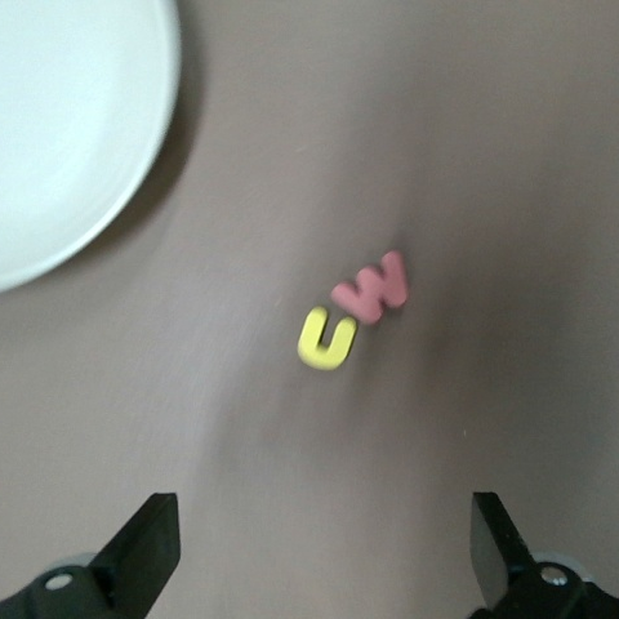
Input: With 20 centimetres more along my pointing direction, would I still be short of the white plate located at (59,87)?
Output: no
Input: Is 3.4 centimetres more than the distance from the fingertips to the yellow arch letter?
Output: no
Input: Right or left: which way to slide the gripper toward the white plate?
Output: left
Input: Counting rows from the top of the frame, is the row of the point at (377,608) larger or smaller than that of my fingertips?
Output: larger
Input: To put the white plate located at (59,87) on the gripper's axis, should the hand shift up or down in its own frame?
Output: up
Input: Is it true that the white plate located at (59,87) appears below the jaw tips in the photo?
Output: no
